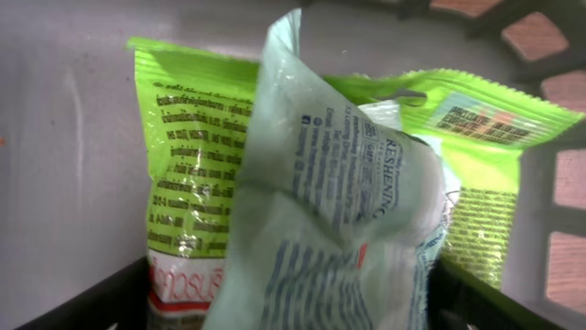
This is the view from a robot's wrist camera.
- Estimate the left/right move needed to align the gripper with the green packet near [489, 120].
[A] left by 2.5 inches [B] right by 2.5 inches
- B
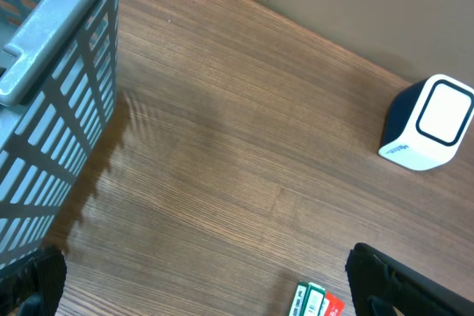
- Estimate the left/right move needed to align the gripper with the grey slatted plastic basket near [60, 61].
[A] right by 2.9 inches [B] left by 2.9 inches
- B
